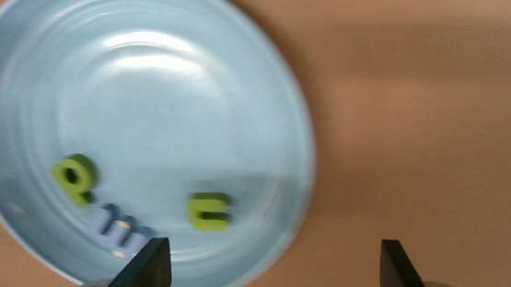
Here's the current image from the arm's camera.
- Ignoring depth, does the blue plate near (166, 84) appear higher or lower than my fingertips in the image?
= higher
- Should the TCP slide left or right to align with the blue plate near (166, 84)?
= left
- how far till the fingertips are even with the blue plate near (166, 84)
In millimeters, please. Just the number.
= 51
